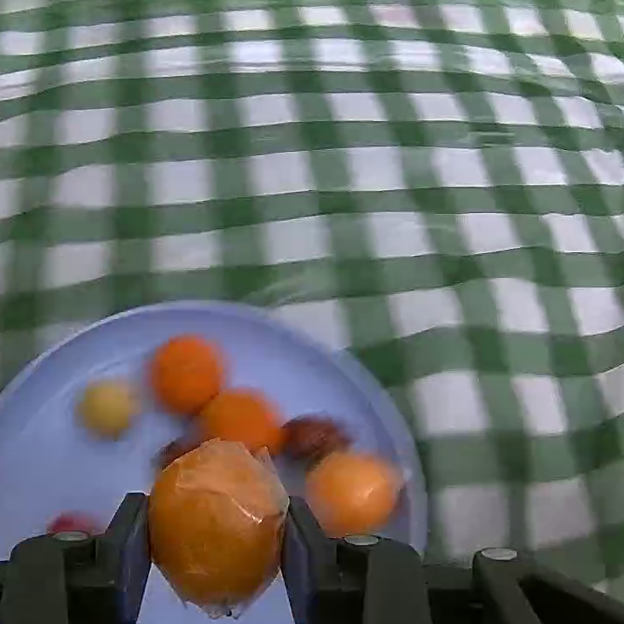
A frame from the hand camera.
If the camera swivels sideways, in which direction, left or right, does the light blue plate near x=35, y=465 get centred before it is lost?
left
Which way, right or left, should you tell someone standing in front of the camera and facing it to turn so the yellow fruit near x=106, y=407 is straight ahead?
right
